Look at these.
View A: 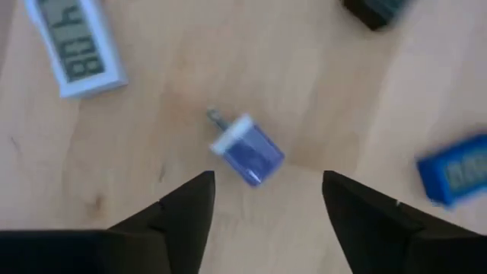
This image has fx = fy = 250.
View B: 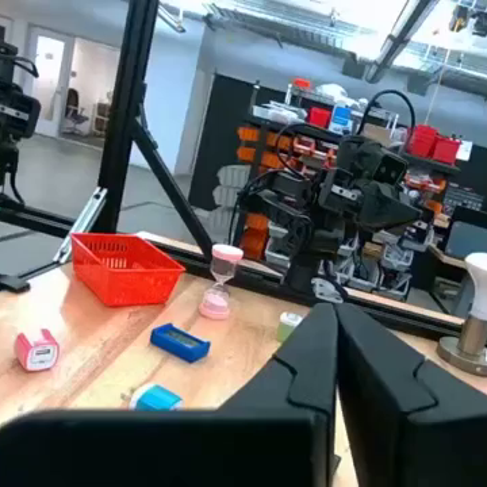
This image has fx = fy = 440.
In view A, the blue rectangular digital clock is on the right.
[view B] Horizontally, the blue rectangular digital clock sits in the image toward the left.
